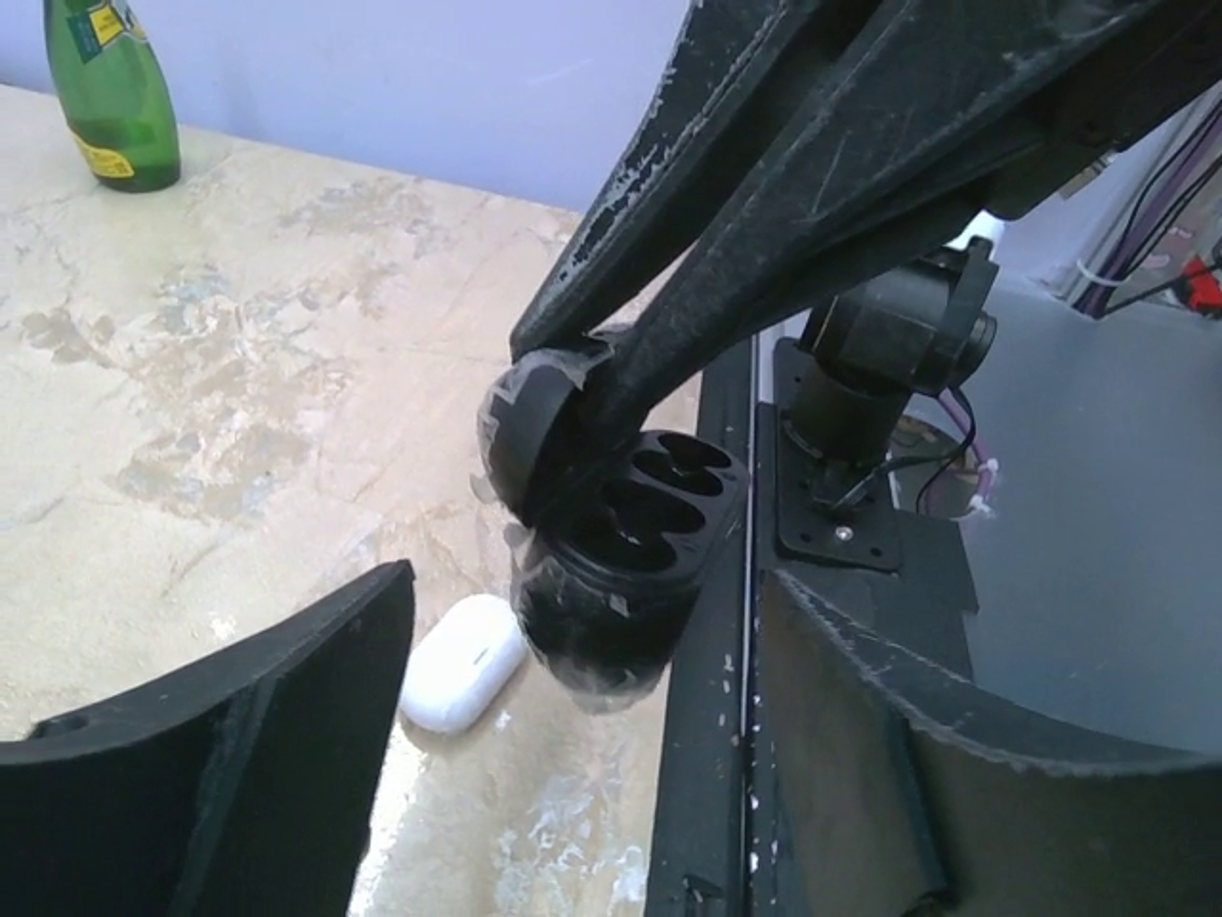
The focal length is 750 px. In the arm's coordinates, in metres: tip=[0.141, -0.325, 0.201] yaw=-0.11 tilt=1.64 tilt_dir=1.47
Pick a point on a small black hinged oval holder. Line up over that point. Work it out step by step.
Small black hinged oval holder: pixel (640, 526)
Going straight down, the gripper lands at: (582, 587)
Error right in the picture: about 0.005 m
Error up in the picture: about -0.020 m (as if seen from straight overhead; perspective puts the point's pixel above the landing spot)
Picture right, in the arm's axes = (cos(yaw), sin(yaw)) = (cos(-0.11), sin(-0.11)) = (0.994, -0.110)
Picture up, in the arm's axes = (-sin(yaw), cos(yaw)) = (0.110, 0.994)
Move = error right * picture right + error up * picture up = 0.005 * (0.994, -0.110) + (-0.020) * (0.110, 0.994) = (0.003, -0.020) m
Target = tip + move = (0.141, -0.325) + (0.003, -0.020) = (0.144, -0.345) m
Length of the move = sqrt(0.003^2 + (-0.020)^2) = 0.02022 m
Lined up before moving (within 0.02 m)? 0.02022 >= 0.02, so no
